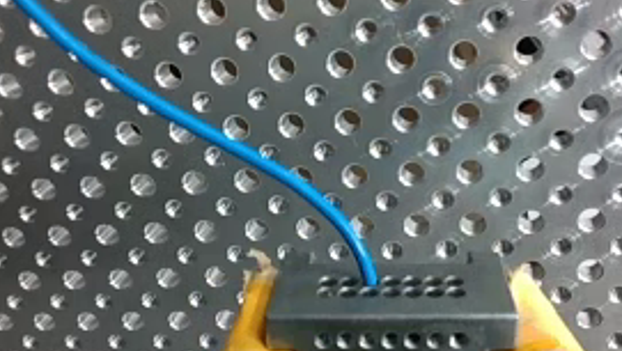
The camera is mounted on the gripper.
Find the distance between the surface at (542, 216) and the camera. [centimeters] approximately 23.3 cm
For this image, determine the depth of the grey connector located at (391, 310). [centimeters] approximately 11.8 cm
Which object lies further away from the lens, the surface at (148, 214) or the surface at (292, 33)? the surface at (148, 214)
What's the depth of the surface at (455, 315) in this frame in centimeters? approximately 11.5 cm
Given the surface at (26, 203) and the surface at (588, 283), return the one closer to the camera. the surface at (588, 283)
